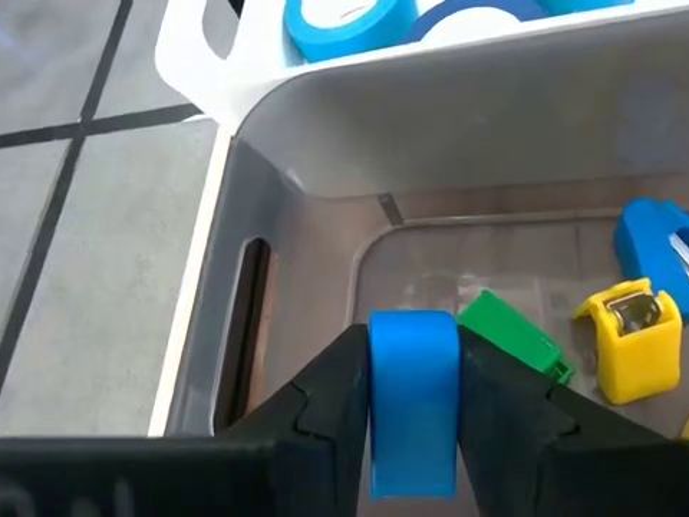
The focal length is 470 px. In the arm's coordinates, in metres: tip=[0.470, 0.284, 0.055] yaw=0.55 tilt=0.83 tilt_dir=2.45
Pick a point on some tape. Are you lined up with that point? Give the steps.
Tape: at (414, 335)
Going straight down, the gripper lands at: (410, 344)
Gap right in the image ≈ 0.006 m
Gap up in the image ≈ -0.004 m
Image right, in the arm's axes = (cos(yaw), sin(yaw)) = (cos(0.55), sin(0.55)) = (0.853, 0.523)
Image up, in the arm's axes = (-sin(yaw), cos(yaw)) = (-0.523, 0.853)
Move = gap right × image right + gap up × image up = 0.006 × (0.853, 0.523) + (-0.004) × (-0.523, 0.853) = (0.007, 0.000) m
New position = tip + move = (0.470, 0.284) + (0.007, 0.000) = (0.477, 0.284) m
Distance to move = √(0.007² + 0.000²) = 0.007 m
Lined up (within 0.02 m)? 0.007 < 0.02, so yes
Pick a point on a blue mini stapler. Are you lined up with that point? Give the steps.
Blue mini stapler: at (669, 250)
Going straight down, the gripper lands at: (410, 344)
Gap right in the image ≈ 0.071 m
Gap up in the image ≈ 0.033 m
Image right, in the arm's axes = (cos(yaw), sin(yaw)) = (cos(0.55), sin(0.55)) = (0.853, 0.523)
Image up, in the arm's axes = (-sin(yaw), cos(yaw)) = (-0.523, 0.853)
Move = gap right × image right + gap up × image up = 0.071 × (0.853, 0.523) + 0.033 × (-0.523, 0.853) = (0.043, 0.065) m
New position = tip + move = (0.470, 0.284) + (0.043, 0.065) = (0.513, 0.349) m
Distance to move = √(0.043² + 0.065²) = 0.078 m
Lined up (within 0.02 m)? 0.078 ≥ 0.02, so no
